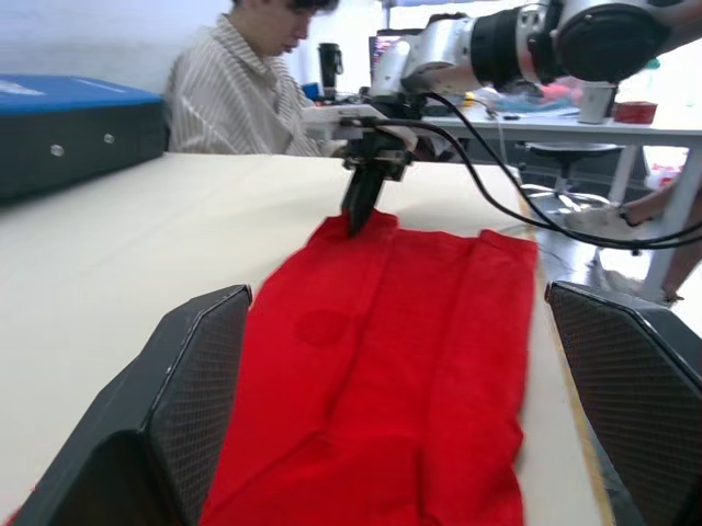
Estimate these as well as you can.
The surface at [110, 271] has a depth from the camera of 37.1 cm.
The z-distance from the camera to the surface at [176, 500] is 6.0 cm.
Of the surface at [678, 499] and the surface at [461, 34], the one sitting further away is the surface at [461, 34].
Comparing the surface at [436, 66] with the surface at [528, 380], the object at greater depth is the surface at [436, 66].
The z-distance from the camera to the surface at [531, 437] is 20.9 cm.
